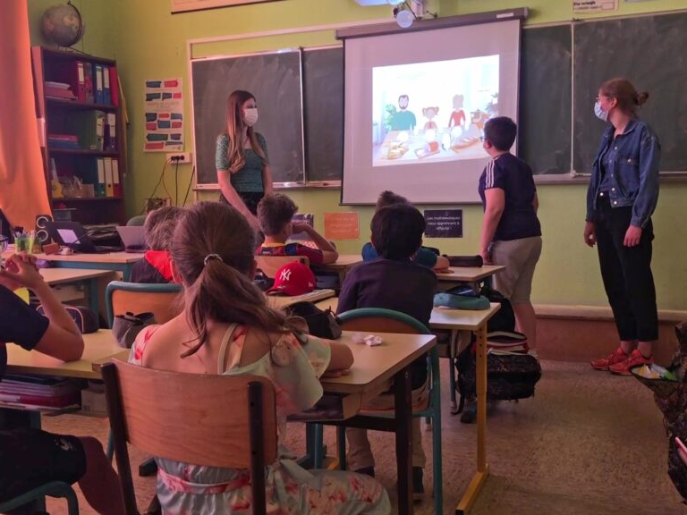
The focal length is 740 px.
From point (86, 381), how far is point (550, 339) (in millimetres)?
3496

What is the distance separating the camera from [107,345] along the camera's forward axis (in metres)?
2.12

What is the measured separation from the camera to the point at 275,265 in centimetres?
331

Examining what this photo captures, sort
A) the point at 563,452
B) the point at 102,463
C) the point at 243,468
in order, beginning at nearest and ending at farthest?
the point at 243,468 < the point at 102,463 < the point at 563,452

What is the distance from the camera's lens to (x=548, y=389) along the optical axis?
4039 millimetres

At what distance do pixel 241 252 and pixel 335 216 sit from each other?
4042 millimetres

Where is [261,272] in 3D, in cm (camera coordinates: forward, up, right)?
(325, -6, -36)

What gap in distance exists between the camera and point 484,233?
4.10m

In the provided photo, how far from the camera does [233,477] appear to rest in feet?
4.79

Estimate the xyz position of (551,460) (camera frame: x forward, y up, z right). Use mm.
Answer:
(2986, -817, 839)

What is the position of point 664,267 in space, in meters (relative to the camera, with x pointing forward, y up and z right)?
(4.63, -0.06, 2.01)

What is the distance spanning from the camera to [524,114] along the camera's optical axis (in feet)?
15.9

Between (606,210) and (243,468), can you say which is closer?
(243,468)

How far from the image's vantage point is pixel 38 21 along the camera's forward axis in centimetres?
569

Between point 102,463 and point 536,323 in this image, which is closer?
point 102,463

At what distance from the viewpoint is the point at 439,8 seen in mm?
5093

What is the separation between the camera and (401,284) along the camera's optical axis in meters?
2.46

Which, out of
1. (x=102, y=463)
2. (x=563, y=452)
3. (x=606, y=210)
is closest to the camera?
(x=102, y=463)

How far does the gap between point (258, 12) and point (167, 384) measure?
4.85 m

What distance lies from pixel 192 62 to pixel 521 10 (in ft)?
8.66

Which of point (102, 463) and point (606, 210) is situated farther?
point (606, 210)

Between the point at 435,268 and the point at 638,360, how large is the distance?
5.11 feet

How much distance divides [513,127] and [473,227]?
4.11ft
